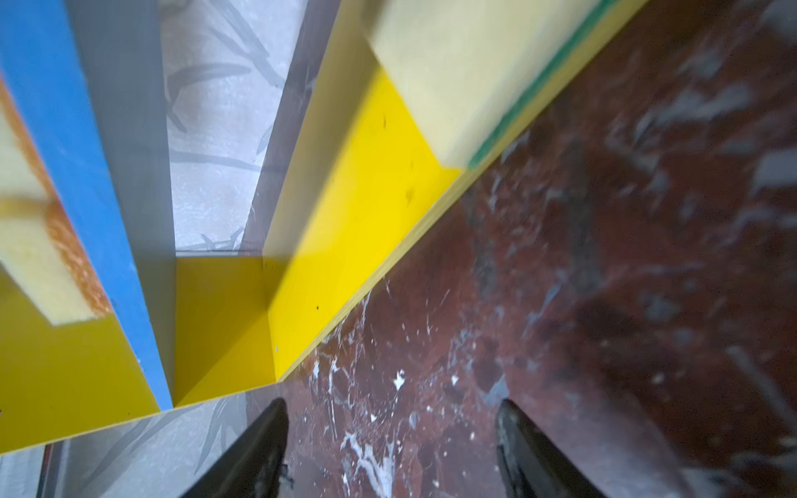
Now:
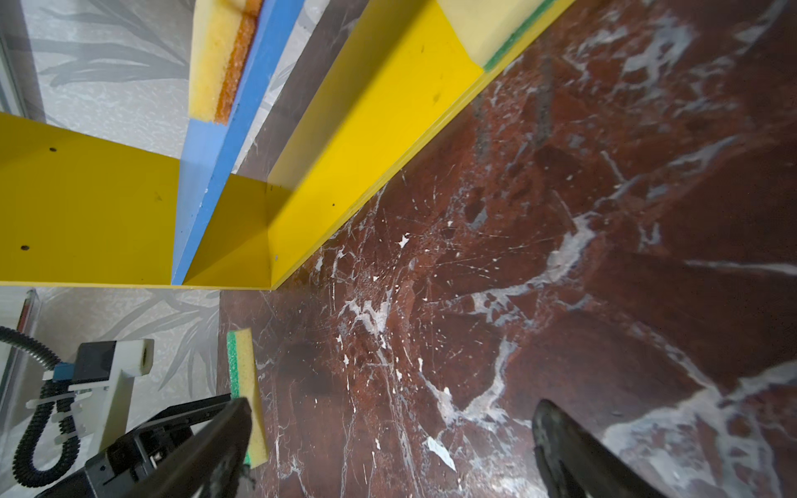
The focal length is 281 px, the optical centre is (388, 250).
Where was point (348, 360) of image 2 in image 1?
out of view
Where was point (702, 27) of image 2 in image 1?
out of view
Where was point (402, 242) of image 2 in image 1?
[398, 381]
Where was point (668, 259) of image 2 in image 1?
out of view
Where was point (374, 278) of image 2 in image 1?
[371, 417]
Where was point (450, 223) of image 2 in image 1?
[454, 380]
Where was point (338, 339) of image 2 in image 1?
[343, 478]
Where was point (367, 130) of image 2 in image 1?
[338, 223]
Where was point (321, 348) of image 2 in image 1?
[329, 480]
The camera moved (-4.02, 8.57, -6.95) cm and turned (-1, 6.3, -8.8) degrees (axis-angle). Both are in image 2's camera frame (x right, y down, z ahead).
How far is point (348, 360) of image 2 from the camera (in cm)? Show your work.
In image 1: out of view, so can't triangulate
Estimated depth ≈ 30.3 cm
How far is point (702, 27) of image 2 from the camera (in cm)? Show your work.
In image 1: out of view, so can't triangulate
Estimated depth ≈ 12.9 cm
